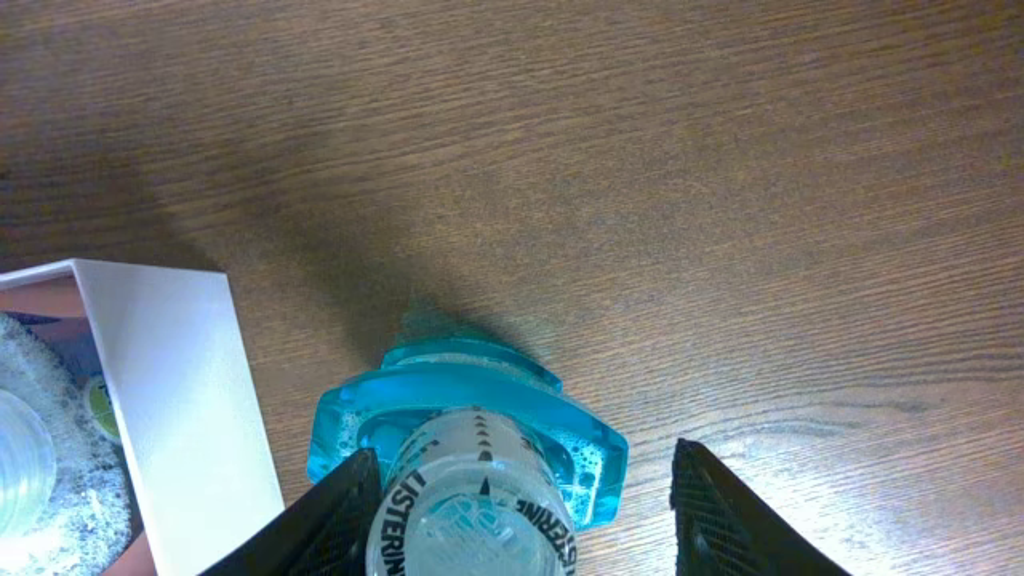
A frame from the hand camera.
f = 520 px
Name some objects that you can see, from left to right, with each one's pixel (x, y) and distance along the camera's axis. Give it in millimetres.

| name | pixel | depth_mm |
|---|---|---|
| white box | [168, 343] | 184 |
| blue plastic bottle | [413, 384] | 125 |

